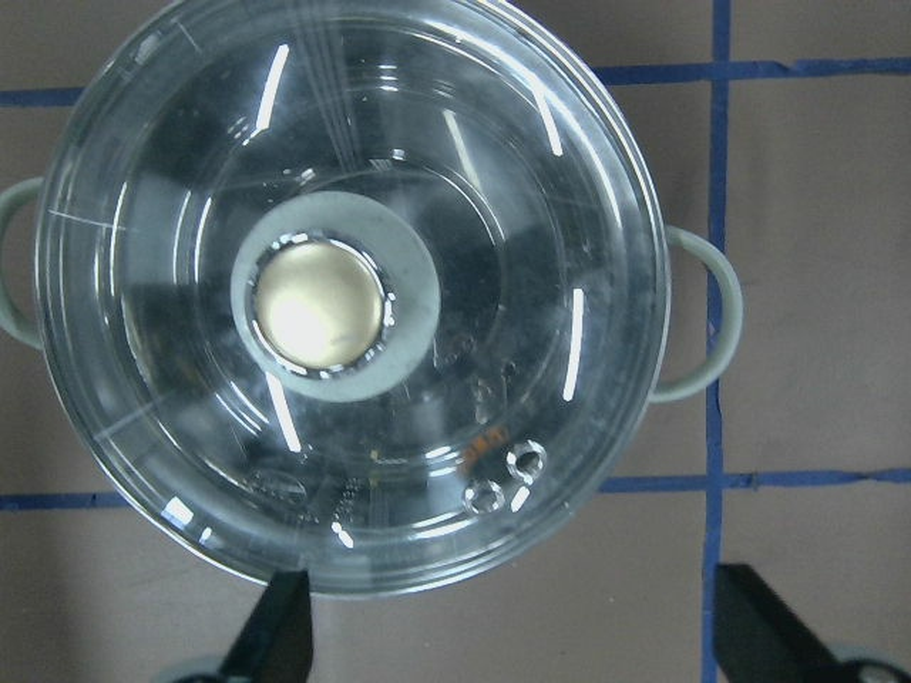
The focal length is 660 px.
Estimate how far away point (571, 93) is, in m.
0.25
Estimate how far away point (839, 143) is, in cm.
37.8
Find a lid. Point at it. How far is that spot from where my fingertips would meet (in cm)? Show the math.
Where the fingertips would meet: pixel (507, 579), depth ≈ 16.0 cm
Lid: pixel (352, 269), depth ≈ 19.0 cm
Ahead = object depth - fingertip depth = 19.0 - 16.0 = 3.0 cm
Right of the fingertips ≈ -4.2 cm
Down from the fingertips ≈ -7.8 cm
Distance = √(ahead² + right² + down²) = √(3.0² + (-4.2)² + (-7.8)²) = 9.4 cm
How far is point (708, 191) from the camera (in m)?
0.38
